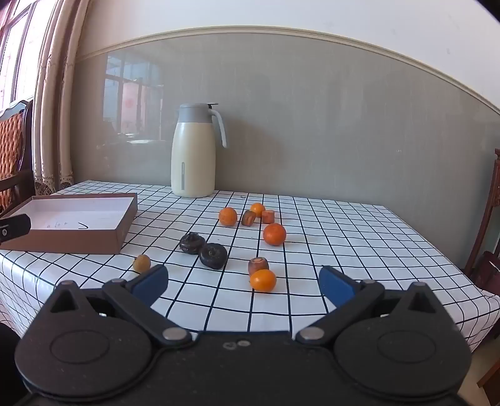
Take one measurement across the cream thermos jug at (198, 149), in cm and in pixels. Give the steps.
Actual size ≈ 13.0 cm
Opposite edges: (171, 148), (215, 151)
Apparent size = √((215 − 171)² + (151 − 148)²) = 44 px
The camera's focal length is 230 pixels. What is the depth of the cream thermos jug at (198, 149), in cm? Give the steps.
Distance from the camera = focal length × actual size ÷ apparent size = 230 × 13.0 ÷ 44 = 68.0 cm
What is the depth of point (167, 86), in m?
0.70
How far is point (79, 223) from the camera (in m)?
0.44
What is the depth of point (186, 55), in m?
0.66
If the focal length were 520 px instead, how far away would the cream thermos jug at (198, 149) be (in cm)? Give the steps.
Distance from the camera = focal length × actual size ÷ apparent size = 520 × 13.0 ÷ 44 = 153.6 cm
